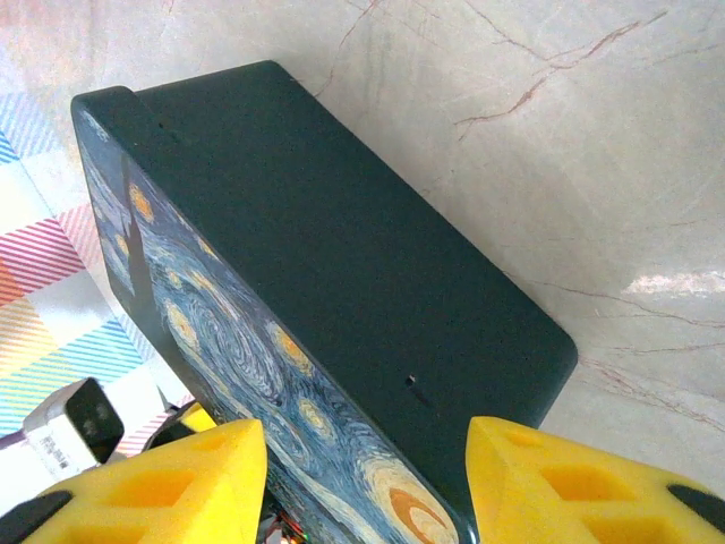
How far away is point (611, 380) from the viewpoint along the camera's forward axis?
0.471 ft

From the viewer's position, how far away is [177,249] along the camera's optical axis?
0.449 ft

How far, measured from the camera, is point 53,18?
0.985 feet

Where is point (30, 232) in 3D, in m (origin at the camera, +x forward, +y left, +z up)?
(0.636, 0.473, 0.059)

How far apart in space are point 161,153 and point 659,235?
13.8 cm

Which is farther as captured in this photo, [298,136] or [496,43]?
[298,136]

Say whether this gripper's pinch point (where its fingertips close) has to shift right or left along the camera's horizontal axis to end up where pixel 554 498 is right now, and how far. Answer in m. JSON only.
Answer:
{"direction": "right", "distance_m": 0.026}

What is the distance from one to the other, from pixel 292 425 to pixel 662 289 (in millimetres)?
115

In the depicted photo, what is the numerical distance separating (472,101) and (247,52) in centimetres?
10.6

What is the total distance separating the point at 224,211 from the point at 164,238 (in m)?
0.028

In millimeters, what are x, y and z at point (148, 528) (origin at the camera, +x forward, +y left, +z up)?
(56, 26, -32)

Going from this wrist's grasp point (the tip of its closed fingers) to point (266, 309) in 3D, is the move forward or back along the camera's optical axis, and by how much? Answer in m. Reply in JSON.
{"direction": "forward", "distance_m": 0.022}

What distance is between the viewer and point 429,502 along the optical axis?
0.105 metres

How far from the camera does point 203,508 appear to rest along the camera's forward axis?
0.060m

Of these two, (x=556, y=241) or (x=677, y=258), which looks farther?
(x=556, y=241)

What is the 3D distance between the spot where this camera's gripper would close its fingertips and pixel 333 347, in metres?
0.027

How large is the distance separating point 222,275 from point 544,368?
0.098 m

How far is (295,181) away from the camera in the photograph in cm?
14.2

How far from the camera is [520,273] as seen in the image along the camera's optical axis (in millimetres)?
148

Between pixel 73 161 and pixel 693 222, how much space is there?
0.487 meters

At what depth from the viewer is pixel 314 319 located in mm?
115

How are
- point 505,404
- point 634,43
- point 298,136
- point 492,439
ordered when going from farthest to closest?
point 298,136
point 505,404
point 634,43
point 492,439

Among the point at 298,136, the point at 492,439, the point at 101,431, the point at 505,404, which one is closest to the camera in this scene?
the point at 492,439

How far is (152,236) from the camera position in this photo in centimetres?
14.6

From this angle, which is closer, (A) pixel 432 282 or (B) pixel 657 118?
(B) pixel 657 118

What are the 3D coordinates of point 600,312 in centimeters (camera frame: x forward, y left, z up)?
(13.5, -7.4, -1.2)

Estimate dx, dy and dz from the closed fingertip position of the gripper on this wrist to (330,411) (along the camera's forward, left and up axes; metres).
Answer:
(0.025, 0.009, -0.002)
